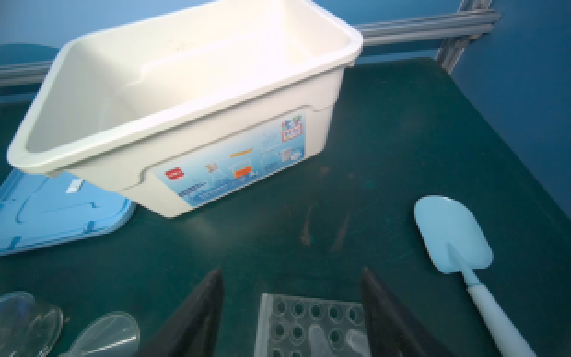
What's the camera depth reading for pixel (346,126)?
37.5 centimeters

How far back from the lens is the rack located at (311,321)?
21.7 centimeters

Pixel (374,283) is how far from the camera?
8.0 centimeters

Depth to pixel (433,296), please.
22.4 centimeters

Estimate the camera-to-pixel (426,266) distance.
24.1 centimeters

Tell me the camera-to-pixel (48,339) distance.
22.6 centimeters

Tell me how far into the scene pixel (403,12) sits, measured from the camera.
41.2 centimeters

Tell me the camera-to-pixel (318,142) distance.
30.6 centimeters

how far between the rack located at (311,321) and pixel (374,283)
17.9 centimeters

